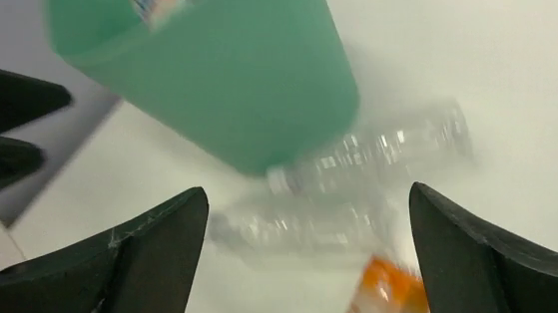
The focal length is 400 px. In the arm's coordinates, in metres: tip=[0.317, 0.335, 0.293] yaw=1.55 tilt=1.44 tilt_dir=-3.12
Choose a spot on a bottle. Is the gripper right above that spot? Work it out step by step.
Bottle: pixel (400, 150)
Where the gripper would land: (400, 297)
Offset right in the picture ≈ 0.012 m
Offset up in the picture ≈ 0.161 m
Picture right, in the arm's axes = (cos(yaw), sin(yaw)) = (cos(1.55), sin(1.55)) = (0.021, 1.000)
Picture up, in the arm's axes = (-sin(yaw), cos(yaw)) = (-1.000, 0.021)
Move = offset right × picture right + offset up × picture up = 0.012 × (0.021, 1.000) + 0.161 × (-1.000, 0.021) = (-0.161, 0.015) m
Target = tip + move = (0.317, 0.335) + (-0.161, 0.015) = (0.156, 0.350) m
Distance to move = √((-0.161)² + 0.015²) = 0.162 m
Lined up (within 0.02 m)? 0.162 ≥ 0.02, so no
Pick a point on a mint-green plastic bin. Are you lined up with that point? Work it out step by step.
Mint-green plastic bin: pixel (245, 71)
Where the gripper would land: (400, 297)
Offset right in the picture ≈ -0.078 m
Offset up in the picture ≈ 0.145 m
Picture right, in the arm's axes = (cos(yaw), sin(yaw)) = (cos(1.55), sin(1.55)) = (0.021, 1.000)
Picture up, in the arm's axes = (-sin(yaw), cos(yaw)) = (-1.000, 0.021)
Move = offset right × picture right + offset up × picture up = -0.078 × (0.021, 1.000) + 0.145 × (-1.000, 0.021) = (-0.147, -0.075) m
Target = tip + move = (0.317, 0.335) + (-0.147, -0.075) = (0.170, 0.260) m
Distance to move = √((-0.147)² + (-0.075)²) = 0.165 m
Lined up (within 0.02 m)? 0.165 ≥ 0.02, so no
